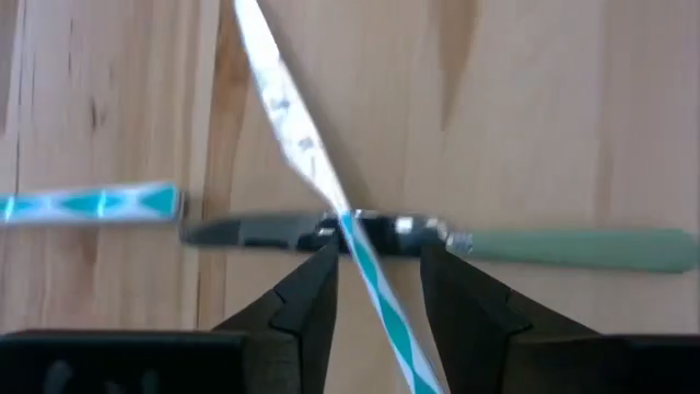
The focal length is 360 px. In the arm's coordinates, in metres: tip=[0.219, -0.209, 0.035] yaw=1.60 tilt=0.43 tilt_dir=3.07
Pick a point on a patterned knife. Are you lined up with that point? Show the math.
Patterned knife: pixel (372, 273)
Going straight down, the gripper lands at: (372, 253)
Gap right in the image ≈ 0.000 m
Gap up in the image ≈ -0.008 m
Image right, in the arm's axes = (cos(yaw), sin(yaw)) = (cos(1.60), sin(1.60)) = (-0.029, 1.000)
Image up, in the arm's axes = (-sin(yaw), cos(yaw)) = (-1.000, -0.029)
Move = gap right * image right + gap up * image up = 0.000 * (-0.029, 1.000) + (-0.008) * (-1.000, -0.029) = (0.008, 0.000) m
New position = tip + move = (0.219, -0.209) + (0.008, 0.000) = (0.227, -0.209) m
Distance to move = sqrt(0.008^2 + 0.000^2) = 0.008 m
Lined up (within 0.02 m)? 0.008 < 0.02, so yes
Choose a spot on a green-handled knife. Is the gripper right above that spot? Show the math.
Green-handled knife: pixel (569, 246)
Going straight down, the gripper lands at: (372, 253)
Gap right in the image ≈ 0.089 m
Gap up in the image ≈ 0.002 m
Image right, in the arm's axes = (cos(yaw), sin(yaw)) = (cos(1.60), sin(1.60)) = (-0.029, 1.000)
Image up, in the arm's axes = (-sin(yaw), cos(yaw)) = (-1.000, -0.029)
Move = gap right * image right + gap up * image up = 0.089 * (-0.029, 1.000) + 0.002 * (-1.000, -0.029) = (-0.005, 0.089) m
New position = tip + move = (0.219, -0.209) + (-0.005, 0.089) = (0.214, -0.120) m
Distance to move = sqrt((-0.005)^2 + 0.089^2) = 0.089 m
Lined up (within 0.02 m)? 0.089 >= 0.02, so no
